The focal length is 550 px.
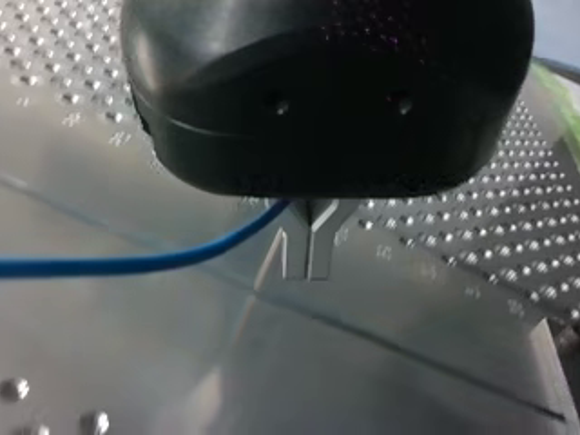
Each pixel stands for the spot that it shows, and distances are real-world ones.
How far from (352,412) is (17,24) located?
0.25 m

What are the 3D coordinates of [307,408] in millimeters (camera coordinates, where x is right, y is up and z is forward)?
(5, -53, 150)

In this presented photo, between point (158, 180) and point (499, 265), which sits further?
point (499, 265)

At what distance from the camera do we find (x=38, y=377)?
128 millimetres

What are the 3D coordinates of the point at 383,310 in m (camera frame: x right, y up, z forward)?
(0.034, -0.034, 0.200)

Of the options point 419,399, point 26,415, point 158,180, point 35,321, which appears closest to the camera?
point 26,415

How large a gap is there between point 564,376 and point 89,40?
10.74 inches

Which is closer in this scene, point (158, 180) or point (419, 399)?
point (419, 399)

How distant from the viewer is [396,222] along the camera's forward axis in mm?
258

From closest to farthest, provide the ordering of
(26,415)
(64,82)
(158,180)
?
(26,415)
(158,180)
(64,82)

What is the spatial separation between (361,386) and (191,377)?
0.05 m

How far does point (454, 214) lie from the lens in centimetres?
28.7

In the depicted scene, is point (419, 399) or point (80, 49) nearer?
point (419, 399)

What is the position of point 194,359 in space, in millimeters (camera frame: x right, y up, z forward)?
(-26, -39, 150)

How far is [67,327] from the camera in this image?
142 millimetres

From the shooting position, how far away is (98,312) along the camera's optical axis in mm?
150

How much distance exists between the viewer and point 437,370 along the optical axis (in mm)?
184

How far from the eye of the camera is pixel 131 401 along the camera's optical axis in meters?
0.13

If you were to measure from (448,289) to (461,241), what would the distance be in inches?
1.75

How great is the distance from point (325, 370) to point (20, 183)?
0.385ft

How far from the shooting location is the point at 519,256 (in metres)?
0.28

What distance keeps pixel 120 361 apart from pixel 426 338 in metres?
0.11

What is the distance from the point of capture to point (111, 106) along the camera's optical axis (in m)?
0.25
